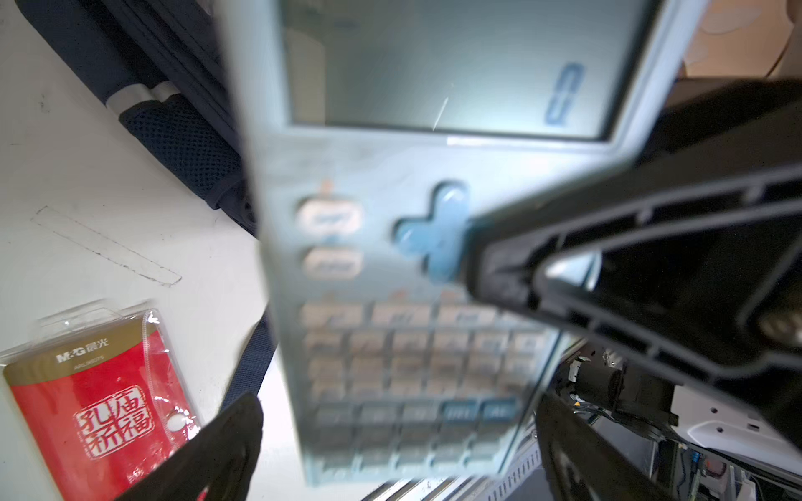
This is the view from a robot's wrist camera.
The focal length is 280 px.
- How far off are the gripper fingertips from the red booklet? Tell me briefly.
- Looks like 240mm.
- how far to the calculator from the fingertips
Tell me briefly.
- Roughly 86mm.
